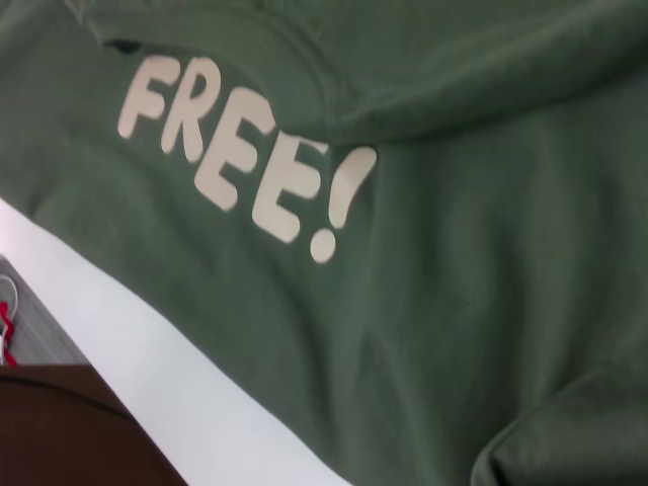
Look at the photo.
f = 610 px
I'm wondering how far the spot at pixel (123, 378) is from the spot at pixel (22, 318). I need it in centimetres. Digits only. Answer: 176.8
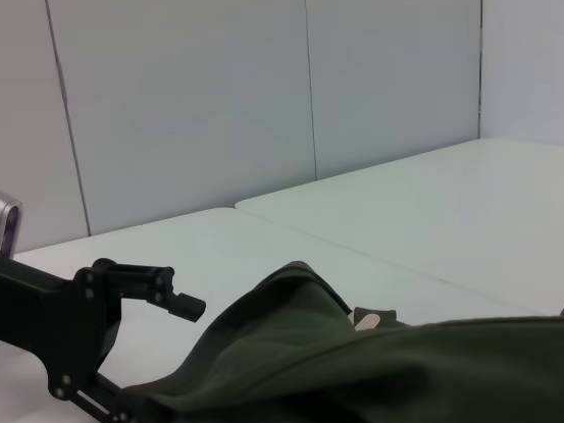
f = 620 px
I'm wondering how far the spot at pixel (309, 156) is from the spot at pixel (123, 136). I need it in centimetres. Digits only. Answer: 32.0
